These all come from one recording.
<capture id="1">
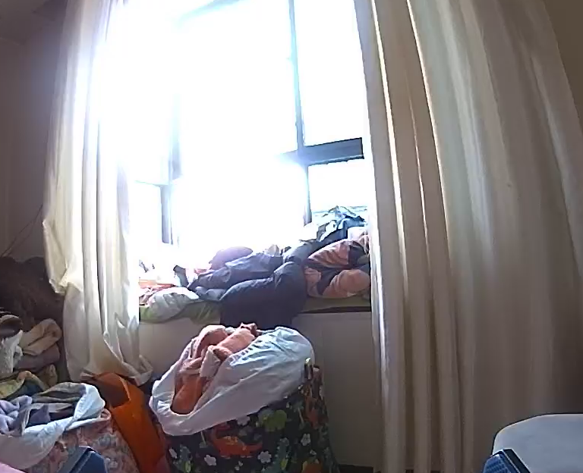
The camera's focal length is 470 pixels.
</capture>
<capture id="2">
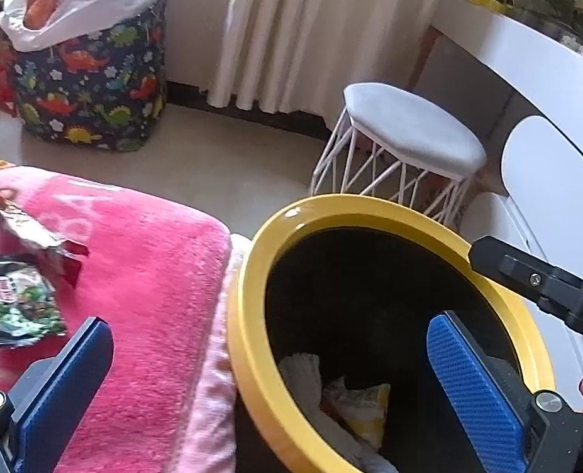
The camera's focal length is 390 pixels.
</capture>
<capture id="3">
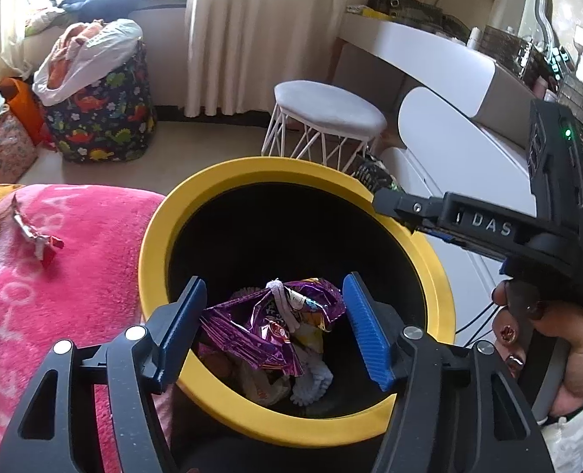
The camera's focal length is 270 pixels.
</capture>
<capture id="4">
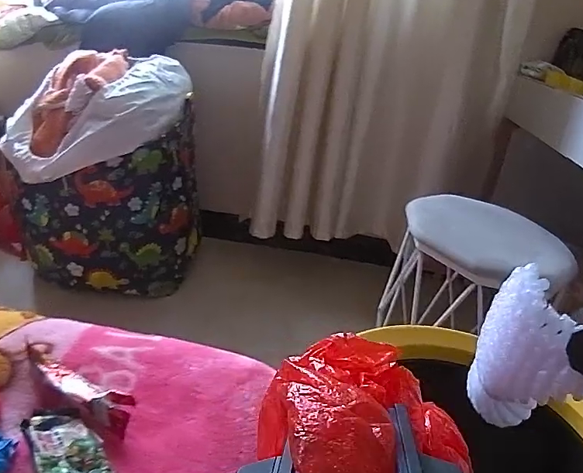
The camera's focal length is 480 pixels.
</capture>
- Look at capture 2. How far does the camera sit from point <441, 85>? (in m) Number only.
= 1.28
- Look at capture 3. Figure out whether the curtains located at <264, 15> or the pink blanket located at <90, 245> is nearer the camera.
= pink blanket
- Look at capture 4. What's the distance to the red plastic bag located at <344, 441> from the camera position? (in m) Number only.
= 0.09
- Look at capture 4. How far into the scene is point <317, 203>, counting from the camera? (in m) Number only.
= 1.39
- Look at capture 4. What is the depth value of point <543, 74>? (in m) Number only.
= 1.14
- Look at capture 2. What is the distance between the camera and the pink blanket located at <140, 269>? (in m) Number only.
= 0.26
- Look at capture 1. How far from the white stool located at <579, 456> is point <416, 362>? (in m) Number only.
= 0.67
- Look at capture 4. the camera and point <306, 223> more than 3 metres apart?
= Nope.
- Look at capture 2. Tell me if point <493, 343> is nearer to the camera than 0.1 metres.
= Nope.
